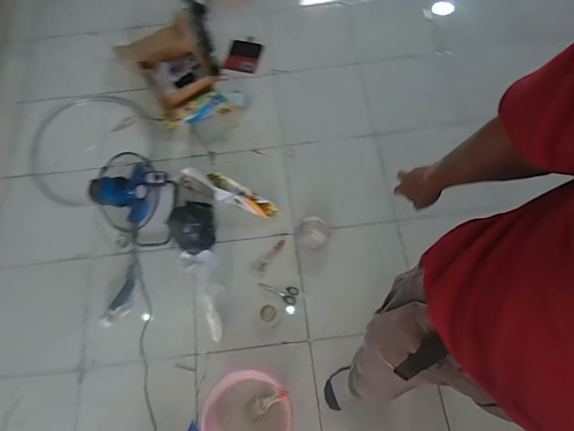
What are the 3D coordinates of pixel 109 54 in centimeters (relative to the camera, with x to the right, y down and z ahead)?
(-85.4, -77.5, 170.9)

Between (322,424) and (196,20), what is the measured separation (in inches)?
72.63

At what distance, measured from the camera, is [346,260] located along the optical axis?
1.381m

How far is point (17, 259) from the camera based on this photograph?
1.461 meters

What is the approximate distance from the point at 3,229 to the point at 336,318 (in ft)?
4.634

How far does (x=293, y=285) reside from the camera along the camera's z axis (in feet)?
4.448

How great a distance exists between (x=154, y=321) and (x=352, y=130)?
125.2 cm

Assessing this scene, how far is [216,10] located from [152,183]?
0.998m

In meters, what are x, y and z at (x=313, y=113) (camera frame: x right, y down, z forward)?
(0.130, -0.502, 1.770)

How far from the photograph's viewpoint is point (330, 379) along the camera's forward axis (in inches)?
48.28

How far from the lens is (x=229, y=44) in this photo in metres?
1.747

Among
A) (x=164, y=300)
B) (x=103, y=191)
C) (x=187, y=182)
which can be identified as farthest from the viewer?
(x=187, y=182)

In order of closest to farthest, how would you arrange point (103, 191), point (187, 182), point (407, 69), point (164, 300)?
1. point (103, 191)
2. point (164, 300)
3. point (187, 182)
4. point (407, 69)

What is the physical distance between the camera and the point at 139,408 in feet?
4.232

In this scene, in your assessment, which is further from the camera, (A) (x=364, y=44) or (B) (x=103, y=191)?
(A) (x=364, y=44)

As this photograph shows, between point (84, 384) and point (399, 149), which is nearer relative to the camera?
point (84, 384)

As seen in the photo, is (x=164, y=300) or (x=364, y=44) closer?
(x=164, y=300)

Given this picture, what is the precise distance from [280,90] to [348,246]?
0.860 meters

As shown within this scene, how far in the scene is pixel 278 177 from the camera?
160.8 centimetres

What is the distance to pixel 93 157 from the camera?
5.383 feet

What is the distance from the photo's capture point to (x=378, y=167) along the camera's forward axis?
159.5cm

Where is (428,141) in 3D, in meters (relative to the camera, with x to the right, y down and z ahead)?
(0.601, -0.313, 1.529)

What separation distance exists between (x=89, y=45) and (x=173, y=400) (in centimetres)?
161.5
